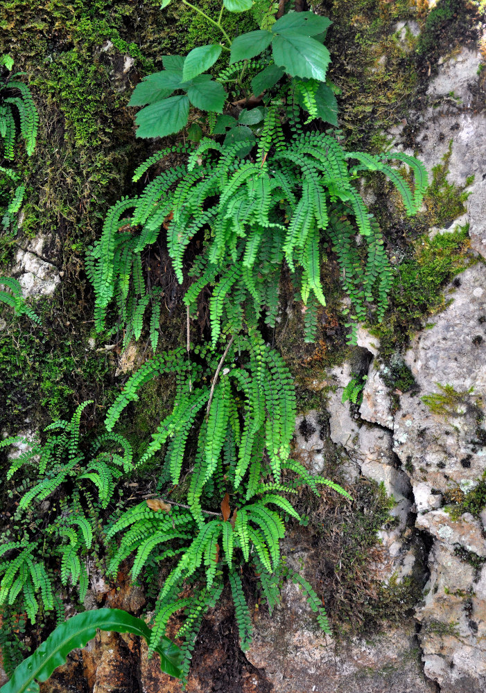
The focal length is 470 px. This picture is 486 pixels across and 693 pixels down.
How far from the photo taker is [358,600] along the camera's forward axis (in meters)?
3.22

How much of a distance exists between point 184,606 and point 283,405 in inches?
57.5

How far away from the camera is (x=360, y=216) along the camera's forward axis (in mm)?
2740

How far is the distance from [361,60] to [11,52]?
8.43 ft

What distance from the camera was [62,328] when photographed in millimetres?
3572

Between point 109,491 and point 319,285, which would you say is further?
point 109,491

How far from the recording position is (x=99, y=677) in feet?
11.1

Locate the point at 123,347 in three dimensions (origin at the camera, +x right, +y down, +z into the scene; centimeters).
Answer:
(-90, 1, 357)

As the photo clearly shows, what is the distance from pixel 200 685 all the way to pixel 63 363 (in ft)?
8.17

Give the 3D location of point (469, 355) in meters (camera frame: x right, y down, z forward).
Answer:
(1.43, 0.05, 2.97)

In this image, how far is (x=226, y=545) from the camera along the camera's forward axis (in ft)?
9.34

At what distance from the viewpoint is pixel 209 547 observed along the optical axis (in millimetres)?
2912

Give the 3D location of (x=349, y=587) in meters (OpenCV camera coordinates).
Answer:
(0.74, 1.66, 3.24)

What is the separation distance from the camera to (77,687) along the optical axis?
3492mm

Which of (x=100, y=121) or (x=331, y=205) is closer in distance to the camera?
(x=331, y=205)

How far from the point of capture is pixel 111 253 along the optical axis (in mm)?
3131

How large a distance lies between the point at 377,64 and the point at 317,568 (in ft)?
11.4

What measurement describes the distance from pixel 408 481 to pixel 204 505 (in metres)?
1.41

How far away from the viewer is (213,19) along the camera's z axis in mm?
3301

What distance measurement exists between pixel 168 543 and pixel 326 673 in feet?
4.58
